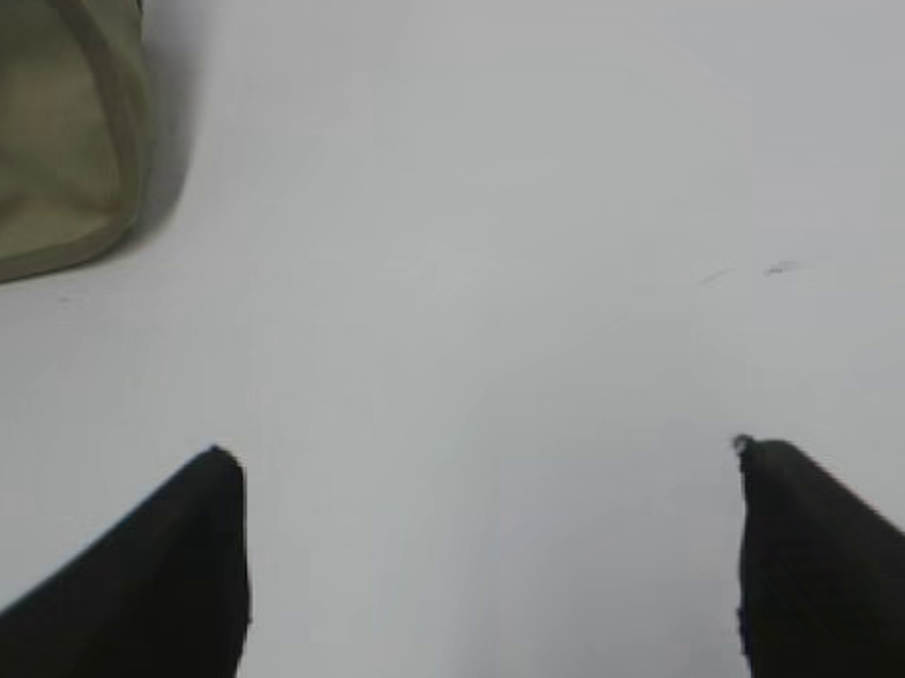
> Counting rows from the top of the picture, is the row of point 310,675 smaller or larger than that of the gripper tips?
larger
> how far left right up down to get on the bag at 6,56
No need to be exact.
18 centimetres to the left and 1 centimetre up
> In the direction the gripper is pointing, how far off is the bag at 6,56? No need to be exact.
approx. 28 centimetres
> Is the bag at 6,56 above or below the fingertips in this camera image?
above
